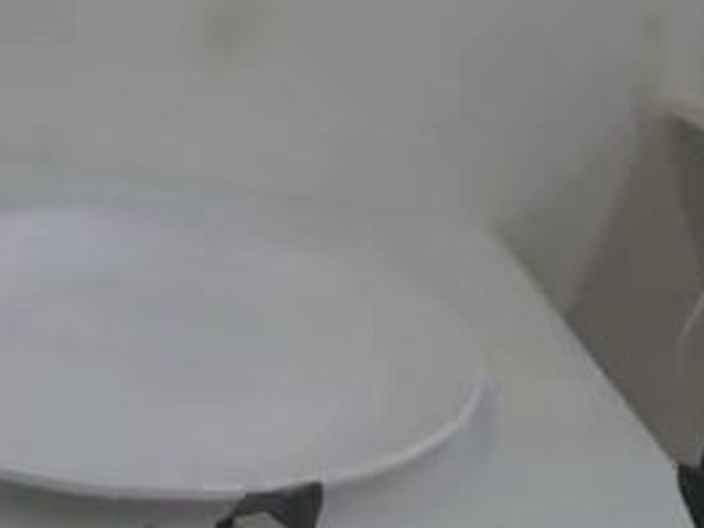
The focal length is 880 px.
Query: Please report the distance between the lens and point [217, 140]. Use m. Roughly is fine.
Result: 0.78 meters
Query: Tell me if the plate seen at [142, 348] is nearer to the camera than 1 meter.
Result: Yes
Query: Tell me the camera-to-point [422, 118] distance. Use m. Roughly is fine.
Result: 0.79 meters
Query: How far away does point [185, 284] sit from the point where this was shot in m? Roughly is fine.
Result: 0.56 meters
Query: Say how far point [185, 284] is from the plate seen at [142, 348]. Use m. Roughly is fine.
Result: 0.09 meters
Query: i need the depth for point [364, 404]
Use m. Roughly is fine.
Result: 0.44 meters
